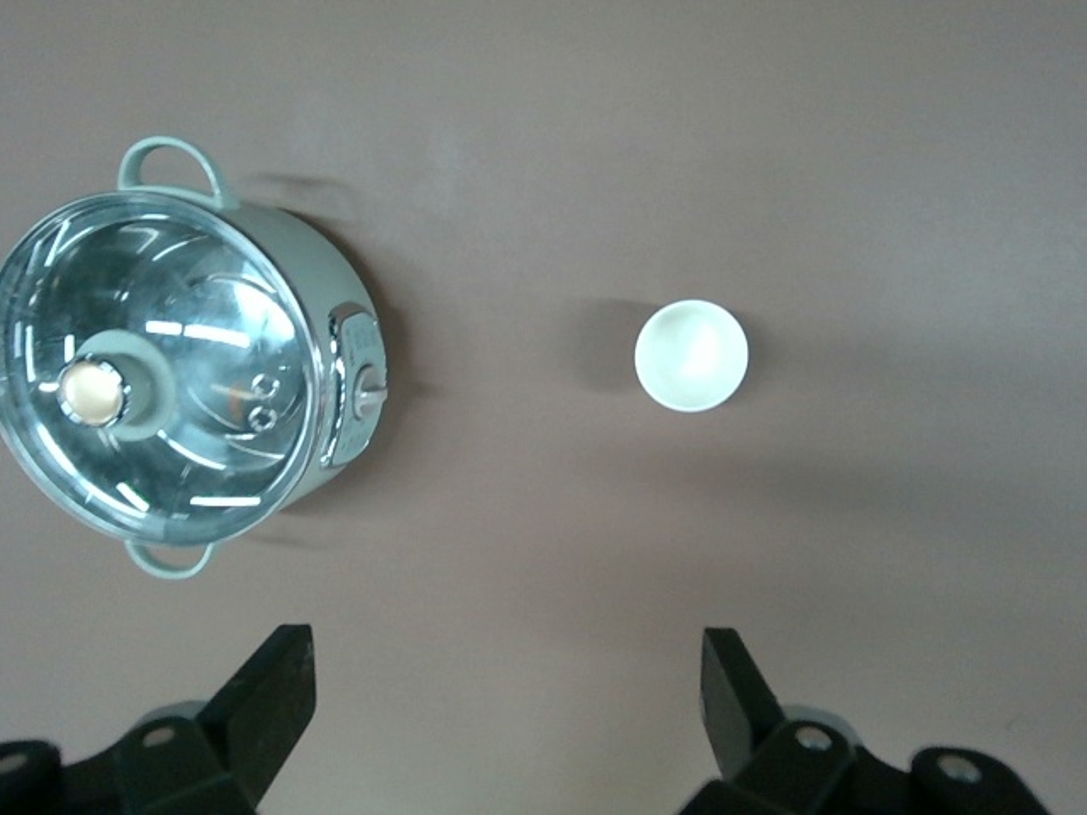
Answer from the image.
Operator: Assuming the axes x right, y down, z forward, what is the location of the cup in centimeters relative to the camera?
Robot: [10.3, -5.1, 47.5]
